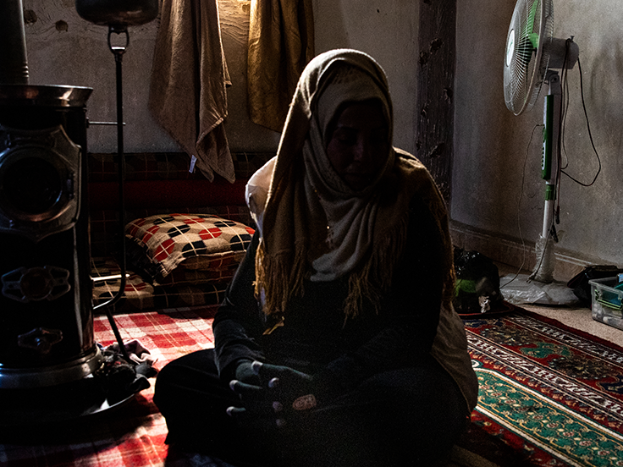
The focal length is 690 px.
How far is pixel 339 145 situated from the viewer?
1614mm

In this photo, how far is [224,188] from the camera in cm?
423

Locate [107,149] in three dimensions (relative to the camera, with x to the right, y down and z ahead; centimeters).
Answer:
(-122, -50, 409)

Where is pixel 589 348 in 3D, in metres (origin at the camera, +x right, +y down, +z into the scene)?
(1.14, 0.47, 2.83)

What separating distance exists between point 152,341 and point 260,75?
199 cm

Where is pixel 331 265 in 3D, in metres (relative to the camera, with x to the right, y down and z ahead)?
(0.05, 0.08, 1.75)

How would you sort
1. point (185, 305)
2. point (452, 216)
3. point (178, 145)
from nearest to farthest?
1. point (185, 305)
2. point (178, 145)
3. point (452, 216)

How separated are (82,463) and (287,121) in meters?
1.07

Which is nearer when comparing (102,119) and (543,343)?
(543,343)

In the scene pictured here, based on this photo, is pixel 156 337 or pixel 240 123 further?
pixel 240 123

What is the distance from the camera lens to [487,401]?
2.31 m

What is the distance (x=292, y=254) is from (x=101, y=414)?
2.73 ft

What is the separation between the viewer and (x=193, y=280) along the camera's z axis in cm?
343

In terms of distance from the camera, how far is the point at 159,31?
13.4 ft

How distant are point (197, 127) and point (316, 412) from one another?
286cm

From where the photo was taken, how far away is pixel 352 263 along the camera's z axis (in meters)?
1.70

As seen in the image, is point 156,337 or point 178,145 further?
point 178,145

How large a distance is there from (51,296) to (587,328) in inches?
91.4

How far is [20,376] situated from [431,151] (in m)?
3.48

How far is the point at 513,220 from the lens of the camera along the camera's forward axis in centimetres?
440

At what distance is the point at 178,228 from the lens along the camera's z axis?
3.62 metres

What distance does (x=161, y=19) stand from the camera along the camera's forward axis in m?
4.09

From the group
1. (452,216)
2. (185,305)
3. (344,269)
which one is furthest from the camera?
(452,216)
